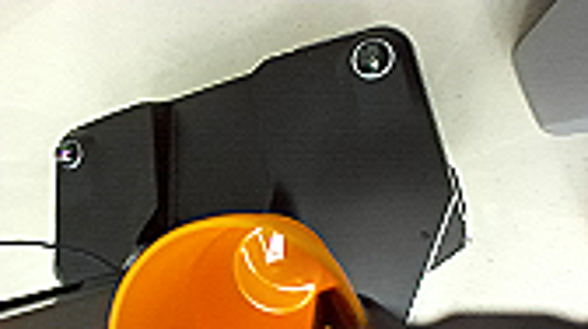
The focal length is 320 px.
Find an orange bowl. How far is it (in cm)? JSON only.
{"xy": [232, 285], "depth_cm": 16.5}
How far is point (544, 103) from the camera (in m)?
0.559
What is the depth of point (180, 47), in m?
0.857
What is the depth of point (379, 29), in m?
0.429
